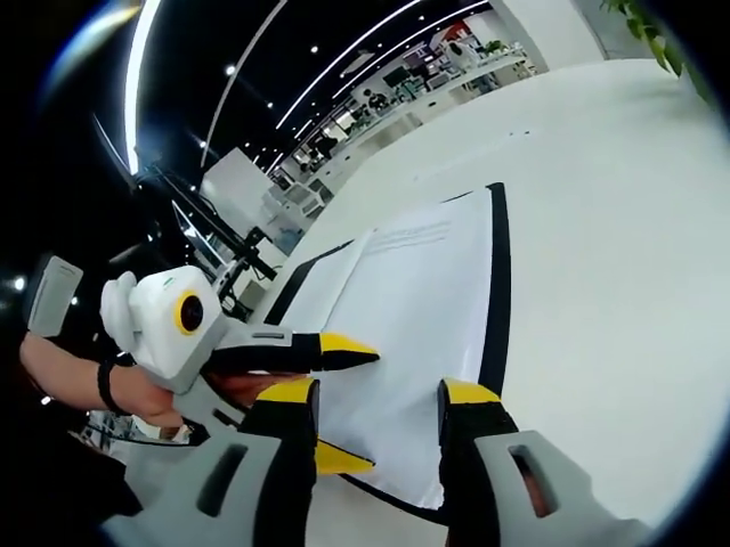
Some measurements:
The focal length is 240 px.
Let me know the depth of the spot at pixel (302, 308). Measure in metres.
Roughly 0.379 metres.
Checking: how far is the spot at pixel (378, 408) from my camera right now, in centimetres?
Around 15.2 centimetres.
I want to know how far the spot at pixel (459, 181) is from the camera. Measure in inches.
Somewhere near 12.3 inches.
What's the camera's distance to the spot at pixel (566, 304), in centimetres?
The depth is 11.6 centimetres.
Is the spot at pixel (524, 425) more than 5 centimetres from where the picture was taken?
yes
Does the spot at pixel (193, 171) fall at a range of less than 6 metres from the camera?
yes
